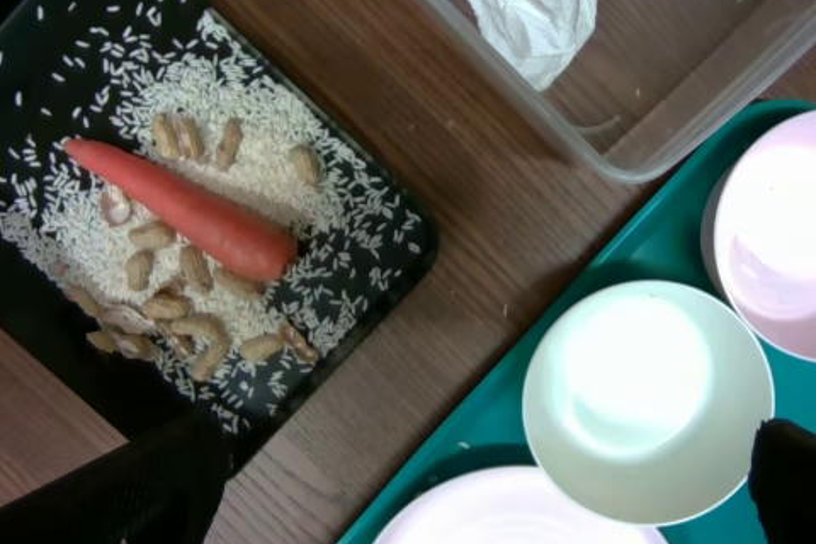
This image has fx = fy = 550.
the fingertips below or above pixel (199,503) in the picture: above
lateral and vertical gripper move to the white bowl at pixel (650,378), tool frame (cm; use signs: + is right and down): (9, 12)
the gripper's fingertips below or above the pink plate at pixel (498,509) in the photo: above
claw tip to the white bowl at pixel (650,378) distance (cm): 22
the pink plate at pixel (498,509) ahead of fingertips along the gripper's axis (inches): 5
